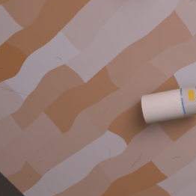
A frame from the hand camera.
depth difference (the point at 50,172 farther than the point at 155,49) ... 72 mm
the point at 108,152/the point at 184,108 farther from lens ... the point at 108,152
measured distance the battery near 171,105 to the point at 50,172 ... 156 mm
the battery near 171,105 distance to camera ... 301 mm
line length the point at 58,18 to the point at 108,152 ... 139 mm
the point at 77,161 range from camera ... 373 mm
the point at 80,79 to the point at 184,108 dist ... 103 mm
